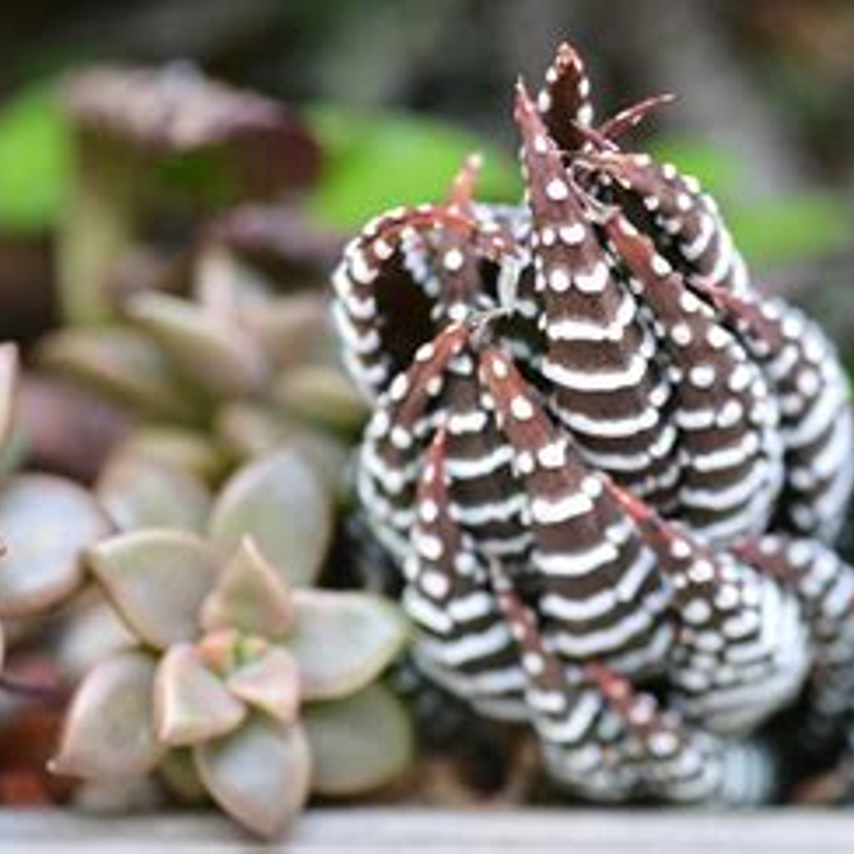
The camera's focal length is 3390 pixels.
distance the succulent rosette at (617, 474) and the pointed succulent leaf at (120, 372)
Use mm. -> 87 mm
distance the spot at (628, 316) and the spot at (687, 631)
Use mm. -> 41 mm
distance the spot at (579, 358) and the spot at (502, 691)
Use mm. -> 49 mm
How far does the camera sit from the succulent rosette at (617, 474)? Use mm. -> 368 mm
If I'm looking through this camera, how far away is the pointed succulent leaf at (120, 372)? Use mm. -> 427 mm
